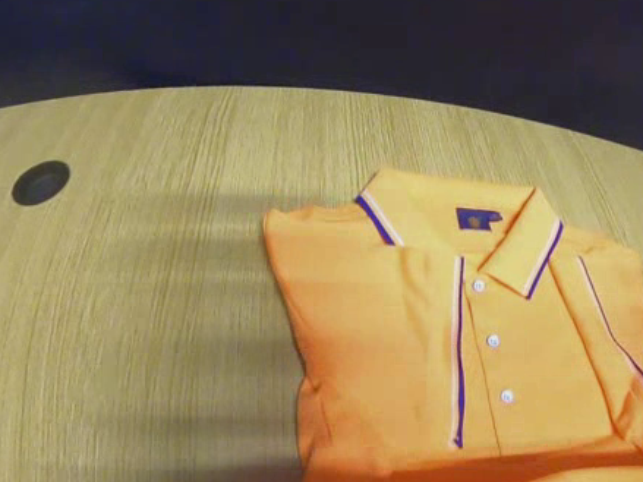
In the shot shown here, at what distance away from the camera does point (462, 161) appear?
431mm

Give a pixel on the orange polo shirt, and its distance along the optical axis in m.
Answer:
(472,343), 0.300 m

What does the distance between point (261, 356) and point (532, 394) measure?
0.188 meters

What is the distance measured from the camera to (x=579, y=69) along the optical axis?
40.4 centimetres

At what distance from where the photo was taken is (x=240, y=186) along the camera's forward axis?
38.2 cm

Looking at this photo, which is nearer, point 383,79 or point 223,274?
point 223,274

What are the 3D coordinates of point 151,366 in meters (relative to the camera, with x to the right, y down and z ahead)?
(-0.114, 0.088, 0.284)

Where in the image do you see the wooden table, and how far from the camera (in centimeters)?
[63, 400], 26.9 centimeters

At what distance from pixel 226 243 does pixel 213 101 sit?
0.201 metres

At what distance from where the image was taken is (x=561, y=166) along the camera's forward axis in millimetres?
450

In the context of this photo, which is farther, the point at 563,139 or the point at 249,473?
the point at 563,139

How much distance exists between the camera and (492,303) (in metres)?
0.324

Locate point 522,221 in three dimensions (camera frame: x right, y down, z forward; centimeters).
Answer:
(16.7, -2.4, 37.1)

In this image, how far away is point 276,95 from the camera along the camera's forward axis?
463 millimetres

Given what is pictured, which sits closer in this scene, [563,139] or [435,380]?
[435,380]

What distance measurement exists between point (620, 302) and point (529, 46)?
0.293 meters

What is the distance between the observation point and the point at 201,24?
1.256 feet

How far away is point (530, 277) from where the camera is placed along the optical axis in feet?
1.122

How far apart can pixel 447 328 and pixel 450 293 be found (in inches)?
1.23
